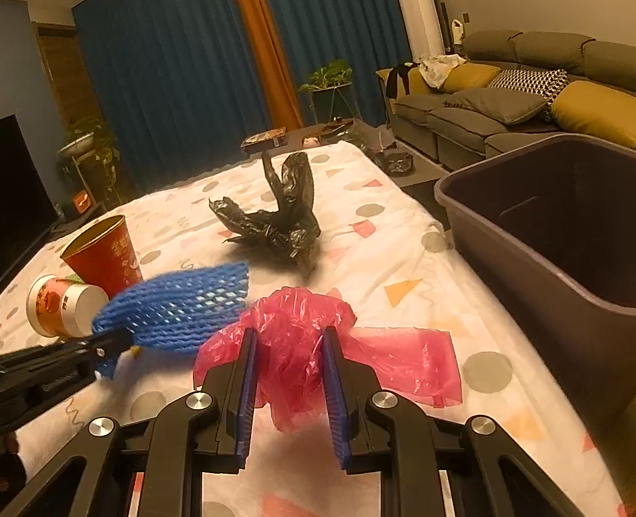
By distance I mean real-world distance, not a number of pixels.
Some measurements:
dist pixel x=554, y=227 to pixel x=332, y=354	14.2 inches
pixel x=332, y=354 compared to pixel x=146, y=121, nearer	pixel x=332, y=354
farther item, pixel x=554, y=227 vs pixel x=209, y=0	pixel x=209, y=0
camera depth of pixel x=296, y=6	96.6 inches
pixel x=80, y=362 depth from viewpoint	4.8 inches
distance from camera to pixel x=546, y=157	11.4 inches
pixel x=296, y=6–pixel x=146, y=121 distance	74.7 inches
